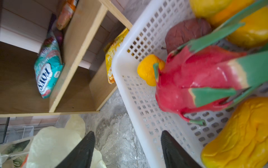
the red dragon fruit toy near (196, 78) vertical offset from gripper line, gripper frame (cm; positive means up) = 4.0
end effector lateral offset to the red dragon fruit toy near (196, 78) (cm; positive means right) = 8.6
remaining stroke from the gripper tips to the red dragon fruit toy near (196, 78) (cm) = 4.2
